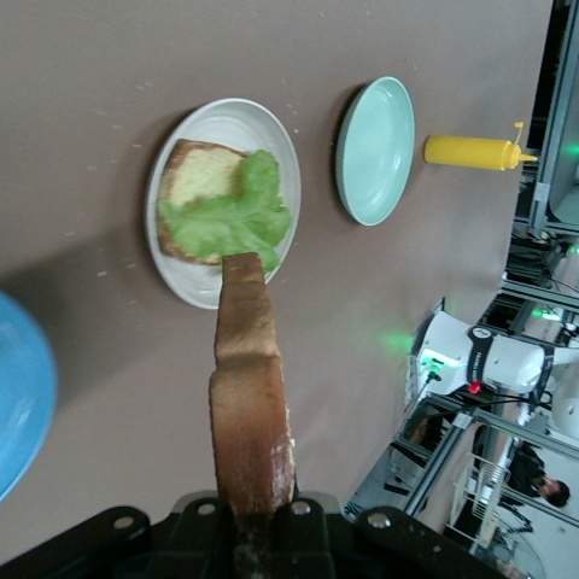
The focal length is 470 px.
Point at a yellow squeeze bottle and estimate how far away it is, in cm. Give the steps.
Pixel: (443, 150)
Endpoints: (424, 159), (517, 145)
Apparent span = √((517 - 424)² + (159 - 145)²) = 94 px
True span ≈ 15.4 cm
Depth = focal length · true span / apparent span = 470 · 15.4 / 94 = 77.0 cm
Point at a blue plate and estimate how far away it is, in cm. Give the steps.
Pixel: (376, 141)
Endpoints: (360, 222), (389, 77)
Apparent span = √((389 - 360)² + (222 - 77)²) = 148 px
True span ≈ 19.8 cm
Depth = focal length · true span / apparent span = 470 · 19.8 / 148 = 62.9 cm
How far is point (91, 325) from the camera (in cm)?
39.0
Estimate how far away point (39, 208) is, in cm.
33.1
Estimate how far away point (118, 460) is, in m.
0.451
